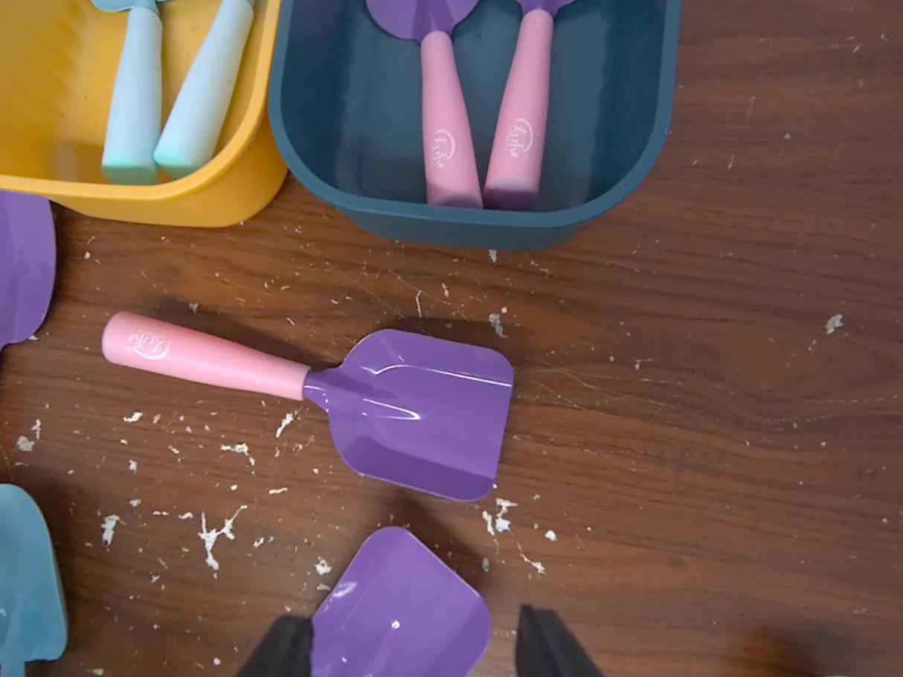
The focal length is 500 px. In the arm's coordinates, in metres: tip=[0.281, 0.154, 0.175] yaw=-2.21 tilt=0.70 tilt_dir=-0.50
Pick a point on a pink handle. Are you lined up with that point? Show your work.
Pink handle: at (149, 345)
Going straight down, the gripper lands at: (427, 548)
Error right in the image ≈ -0.140 m
Error up in the image ≈ 0.091 m
Image right, in the arm's axes = (cos(yaw), sin(yaw)) = (cos(-2.21), sin(-2.21)) = (-0.597, -0.803)
Image up, in the arm's axes = (-sin(yaw), cos(yaw)) = (0.803, -0.597)
Move = error right · image right + error up · image up = -0.140 · (-0.597, -0.803) + 0.091 · (0.803, -0.597) = (0.157, 0.058) m
New position = tip + move = (0.281, 0.154) + (0.157, 0.058) = (0.438, 0.212) m
Length of the move = √(0.157² + 0.058²) = 0.167 m
Lined up (within 0.02 m)? 0.167 ≥ 0.02, so no
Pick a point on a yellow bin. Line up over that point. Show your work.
Yellow bin: at (30, 50)
Going straight down, the gripper lands at: (427, 548)
Error right in the image ≈ -0.218 m
Error up in the image ≈ 0.245 m
Image right, in the arm's axes = (cos(yaw), sin(yaw)) = (cos(-2.21), sin(-2.21)) = (-0.597, -0.803)
Image up, in the arm's axes = (-sin(yaw), cos(yaw)) = (0.803, -0.597)
Move = error right · image right + error up · image up = -0.218 · (-0.597, -0.803) + 0.245 · (0.803, -0.597) = (0.327, 0.029) m
New position = tip + move = (0.281, 0.154) + (0.327, 0.029) = (0.608, 0.183) m
Length of the move = √(0.327² + 0.029²) = 0.328 m
Lined up before the move (within 0.02 m)? 0.328 ≥ 0.02, so no
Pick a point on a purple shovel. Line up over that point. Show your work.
Purple shovel: at (0, 255)
Going straight down, the gripper lands at: (427, 548)
Error right in the image ≈ -0.253 m
Error up in the image ≈ 0.149 m
Image right, in the arm's axes = (cos(yaw), sin(yaw)) = (cos(-2.21), sin(-2.21)) = (-0.597, -0.803)
Image up, in the arm's axes = (-sin(yaw), cos(yaw)) = (0.803, -0.597)
Move = error right · image right + error up · image up = -0.253 · (-0.597, -0.803) + 0.149 · (0.803, -0.597) = (0.271, 0.114) m
New position = tip + move = (0.281, 0.154) + (0.271, 0.114) = (0.552, 0.268) m
Length of the move = √(0.271² + 0.114²) = 0.294 m
Lined up before the move (within 0.02 m)? 0.294 ≥ 0.02, so no
